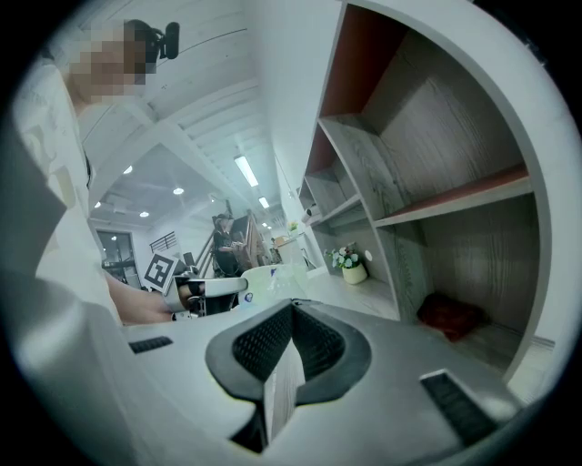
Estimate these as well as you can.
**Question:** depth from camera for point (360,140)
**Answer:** 10.5 inches

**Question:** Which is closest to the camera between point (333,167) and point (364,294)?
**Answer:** point (364,294)

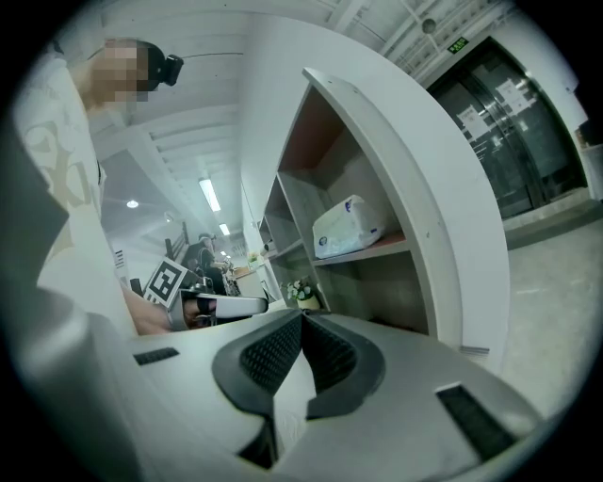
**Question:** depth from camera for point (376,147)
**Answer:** 5.4 inches

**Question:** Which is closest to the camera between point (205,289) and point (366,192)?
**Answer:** point (205,289)

